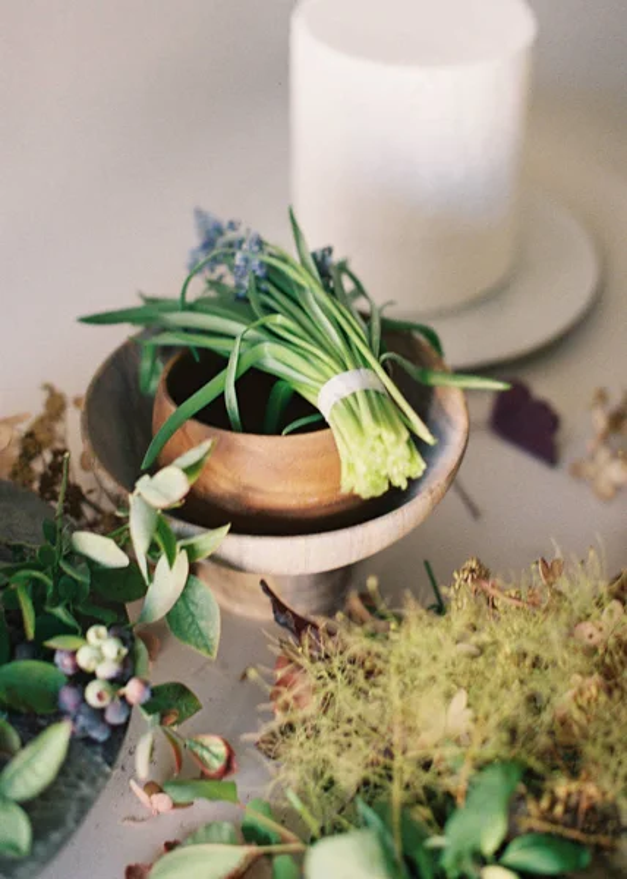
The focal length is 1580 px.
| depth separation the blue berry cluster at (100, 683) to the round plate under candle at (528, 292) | 13.1 inches |
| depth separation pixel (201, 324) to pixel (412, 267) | 6.7 inches |
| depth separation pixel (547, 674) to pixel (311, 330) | 4.1 inches |
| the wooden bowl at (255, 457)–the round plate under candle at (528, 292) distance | 12.6 inches |
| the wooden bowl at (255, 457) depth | 28.9 inches |
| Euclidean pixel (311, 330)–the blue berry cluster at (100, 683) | 8.3 inches |
